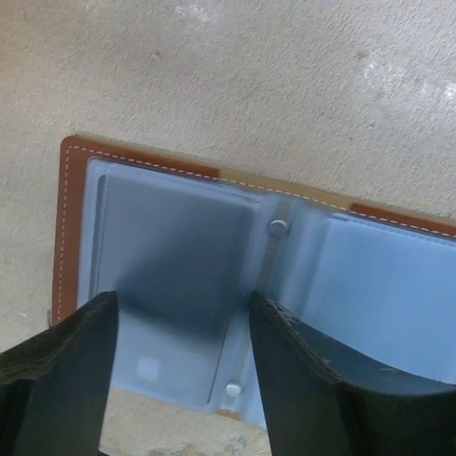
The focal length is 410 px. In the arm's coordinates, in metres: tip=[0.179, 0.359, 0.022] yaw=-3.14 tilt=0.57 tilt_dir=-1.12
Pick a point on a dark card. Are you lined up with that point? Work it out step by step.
Dark card: pixel (178, 237)
Where the gripper would land: (187, 301)
Gap right in the picture ≈ -0.003 m
Gap up in the picture ≈ 0.025 m
Picture right, in the arm's axes = (cos(yaw), sin(yaw)) = (cos(-3.14), sin(-3.14)) = (-1.000, -0.002)
Picture up, in the arm's axes = (-sin(yaw), cos(yaw)) = (0.002, -1.000)
Move = gap right · picture right + gap up · picture up = -0.003 · (-1.000, -0.002) + 0.025 · (0.002, -1.000) = (0.003, -0.025) m
Target = tip + move = (0.179, 0.359) + (0.003, -0.025) = (0.182, 0.334) m
Distance to move = √(0.003² + (-0.025)²) = 0.025 m
Lined up (within 0.02 m)? 0.025 ≥ 0.02, so no
